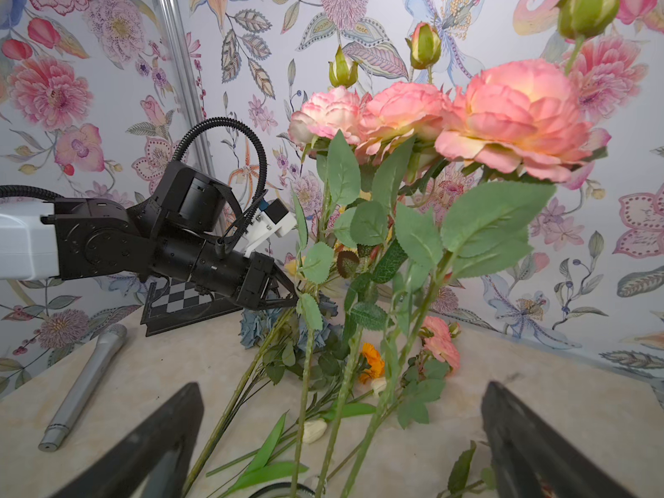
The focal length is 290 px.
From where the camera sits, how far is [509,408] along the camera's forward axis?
84 millimetres

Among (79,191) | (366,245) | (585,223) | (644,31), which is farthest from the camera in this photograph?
(79,191)

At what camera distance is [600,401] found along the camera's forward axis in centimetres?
51.0

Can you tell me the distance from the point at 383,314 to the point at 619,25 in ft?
1.750

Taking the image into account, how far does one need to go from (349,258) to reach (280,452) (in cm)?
40.1

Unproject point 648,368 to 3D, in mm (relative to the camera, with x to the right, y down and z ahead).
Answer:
(638, 225, 558)

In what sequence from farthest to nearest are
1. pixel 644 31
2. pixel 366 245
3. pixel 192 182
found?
pixel 644 31 > pixel 192 182 > pixel 366 245

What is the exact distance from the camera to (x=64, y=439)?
0.503 metres

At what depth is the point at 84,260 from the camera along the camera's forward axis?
26.8cm

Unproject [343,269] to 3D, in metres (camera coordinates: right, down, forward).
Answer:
(0.008, 0.014, 0.206)

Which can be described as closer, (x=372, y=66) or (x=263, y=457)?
(x=263, y=457)

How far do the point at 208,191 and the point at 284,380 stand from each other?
15.46 inches

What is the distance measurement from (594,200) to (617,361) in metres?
0.340

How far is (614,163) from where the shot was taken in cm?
44.7

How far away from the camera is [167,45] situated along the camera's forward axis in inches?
29.13

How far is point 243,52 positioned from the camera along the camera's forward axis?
678mm

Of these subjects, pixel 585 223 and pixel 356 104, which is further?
pixel 585 223

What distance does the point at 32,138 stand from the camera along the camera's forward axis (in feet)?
1.876

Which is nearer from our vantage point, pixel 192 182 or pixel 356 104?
pixel 356 104

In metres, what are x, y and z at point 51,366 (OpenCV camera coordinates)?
(-0.641, 0.250, 0.682)

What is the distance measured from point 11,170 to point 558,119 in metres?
0.838

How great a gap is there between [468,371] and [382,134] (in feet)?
1.786

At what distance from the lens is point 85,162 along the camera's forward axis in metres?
0.653
